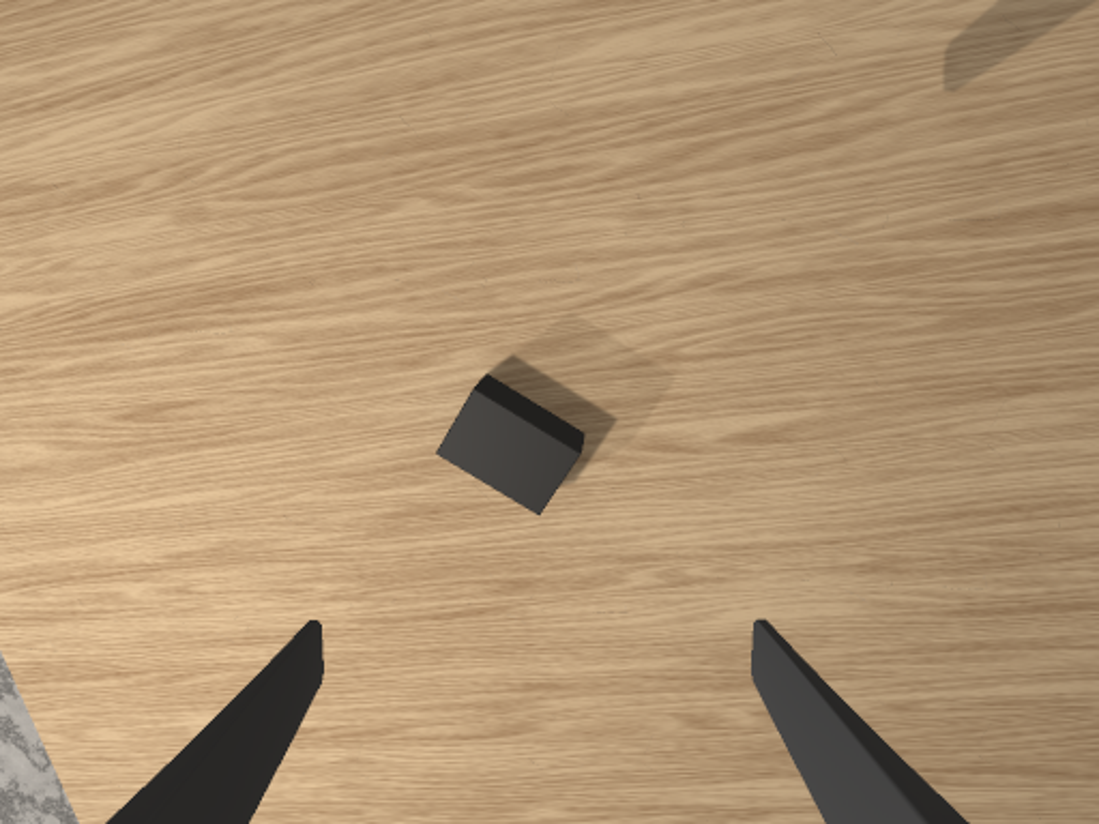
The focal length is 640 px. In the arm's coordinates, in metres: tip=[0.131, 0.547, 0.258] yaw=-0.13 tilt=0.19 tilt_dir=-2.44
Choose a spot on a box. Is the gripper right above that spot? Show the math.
Box: at (511, 445)
Spot straight below the gripper: (596, 365)
Error right in the picture ≈ -0.053 m
Error up in the picture ≈ -0.045 m
Picture right, in the arm's axes = (cos(yaw), sin(yaw)) = (cos(-0.13), sin(-0.13)) = (0.992, -0.130)
Picture up, in the arm's axes = (-sin(yaw), cos(yaw)) = (0.130, 0.992)
Move = error right * picture right + error up * picture up = -0.053 * (0.992, -0.130) + (-0.045) * (0.130, 0.992) = (-0.058, -0.038) m
Goal = tip + move = (0.131, 0.547) + (-0.058, -0.038) = (0.073, 0.509) m
Length of the move = sqrt((-0.058)^2 + (-0.038)^2) = 0.069 m
Lined up (within 0.02 m)? 0.069 >= 0.02, so no
